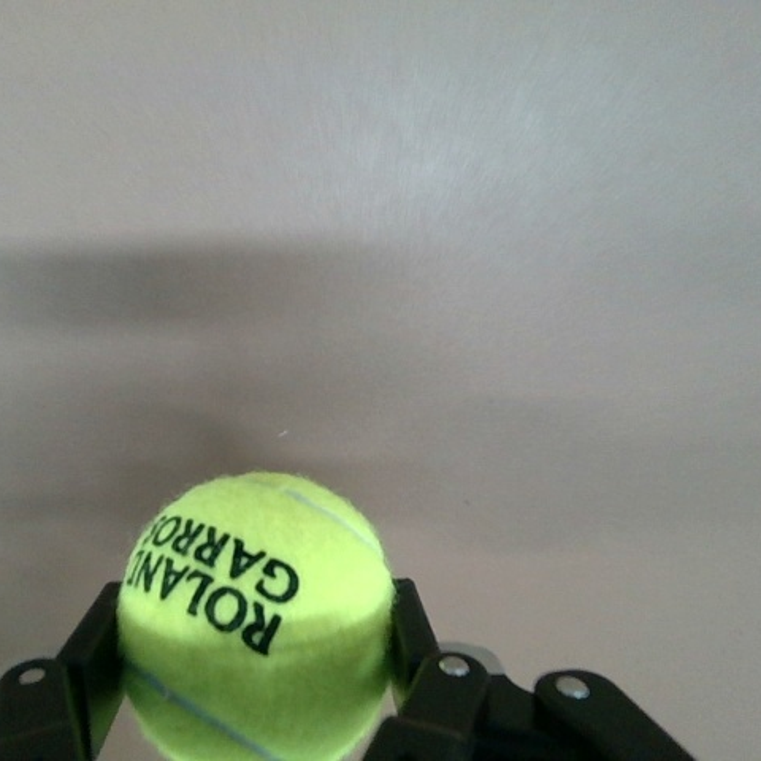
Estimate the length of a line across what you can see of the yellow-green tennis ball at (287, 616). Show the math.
Real size: about 5.9 cm
Edges: (118, 616), (389, 616)
Size in pixels = 389 - 118 = 271 px
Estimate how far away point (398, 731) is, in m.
0.089
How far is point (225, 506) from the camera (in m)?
0.136
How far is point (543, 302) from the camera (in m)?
0.233
